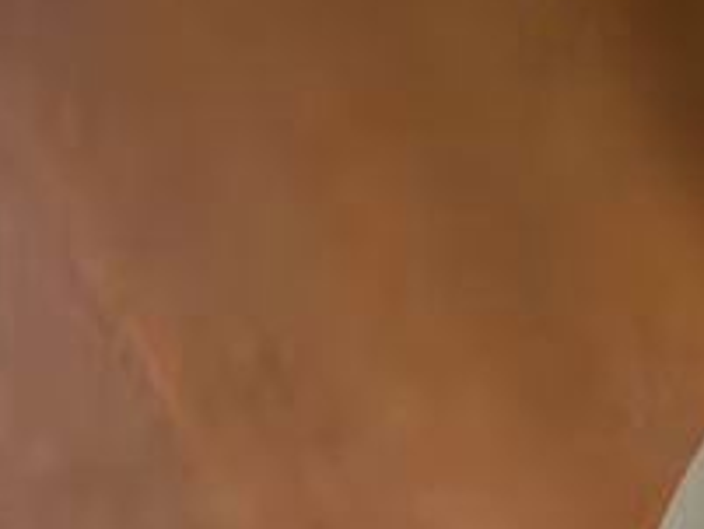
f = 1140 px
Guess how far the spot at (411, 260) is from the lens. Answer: Around 19.0 cm.
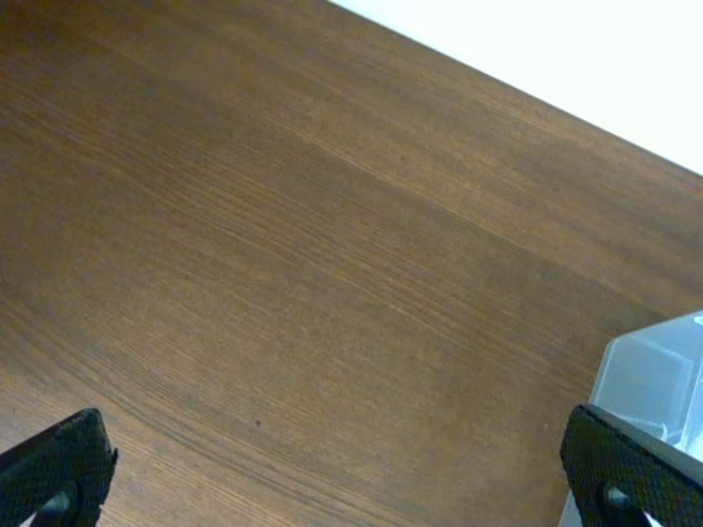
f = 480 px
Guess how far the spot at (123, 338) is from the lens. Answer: Around 37.0 cm.
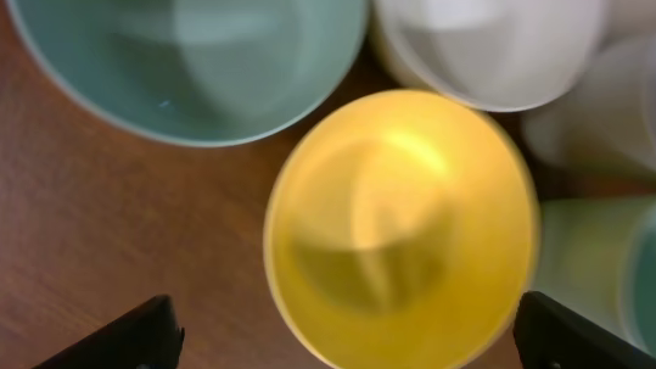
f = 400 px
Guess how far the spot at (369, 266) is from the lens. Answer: Around 20.7 cm.
